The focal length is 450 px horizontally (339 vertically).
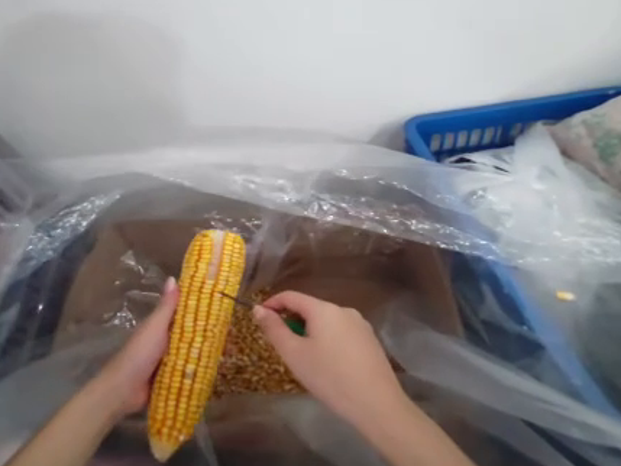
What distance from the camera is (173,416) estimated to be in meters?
0.39

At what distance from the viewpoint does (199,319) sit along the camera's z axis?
40.3 cm

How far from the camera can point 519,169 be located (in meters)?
0.54

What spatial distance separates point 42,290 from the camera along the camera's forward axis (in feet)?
1.91

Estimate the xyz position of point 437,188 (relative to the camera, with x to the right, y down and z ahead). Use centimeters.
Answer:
(14.5, -7.1, 54.9)

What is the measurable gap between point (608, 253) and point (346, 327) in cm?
26.6

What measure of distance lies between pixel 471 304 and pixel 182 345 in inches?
10.62

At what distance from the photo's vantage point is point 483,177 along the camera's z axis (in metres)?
0.53

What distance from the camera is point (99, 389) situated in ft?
1.22

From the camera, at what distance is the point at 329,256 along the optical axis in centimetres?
65.3

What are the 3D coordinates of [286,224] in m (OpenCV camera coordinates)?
(-0.034, -0.018, 0.621)

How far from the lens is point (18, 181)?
54.2 centimetres

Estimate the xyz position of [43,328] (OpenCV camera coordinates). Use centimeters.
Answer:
(-32.5, 14.9, 58.0)

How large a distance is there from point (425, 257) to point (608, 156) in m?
0.26

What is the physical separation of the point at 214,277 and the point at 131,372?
108 millimetres

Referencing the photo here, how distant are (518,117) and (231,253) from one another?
48.5 cm

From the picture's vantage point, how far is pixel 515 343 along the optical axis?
0.44 meters
